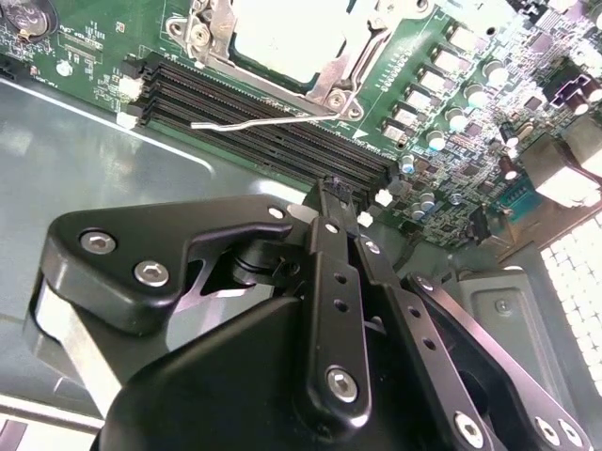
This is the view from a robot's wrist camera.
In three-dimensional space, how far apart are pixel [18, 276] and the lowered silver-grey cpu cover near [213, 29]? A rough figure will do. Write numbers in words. thirteen centimetres
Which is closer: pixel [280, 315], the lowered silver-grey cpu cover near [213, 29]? pixel [280, 315]
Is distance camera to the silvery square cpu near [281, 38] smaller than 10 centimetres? no
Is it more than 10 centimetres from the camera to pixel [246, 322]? no
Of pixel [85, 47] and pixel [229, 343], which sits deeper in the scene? pixel [85, 47]
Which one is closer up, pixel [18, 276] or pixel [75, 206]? pixel [18, 276]
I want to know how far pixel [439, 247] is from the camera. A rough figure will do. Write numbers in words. twenty-six centimetres
